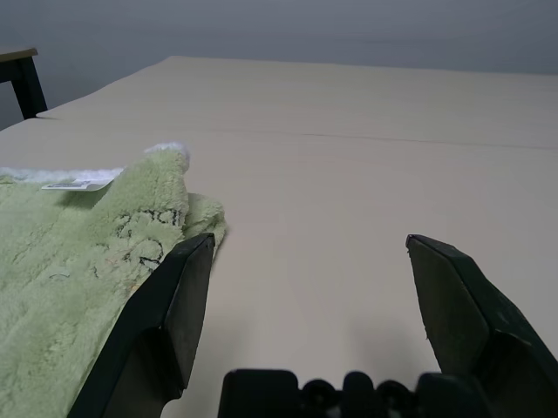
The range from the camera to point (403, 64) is 35.6 inches.
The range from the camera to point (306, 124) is 18.5 inches.
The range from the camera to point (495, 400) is 3.0 inches.
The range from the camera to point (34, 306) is 5.6 inches.
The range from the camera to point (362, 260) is 9.0 inches.
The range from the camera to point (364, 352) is 6.6 inches.
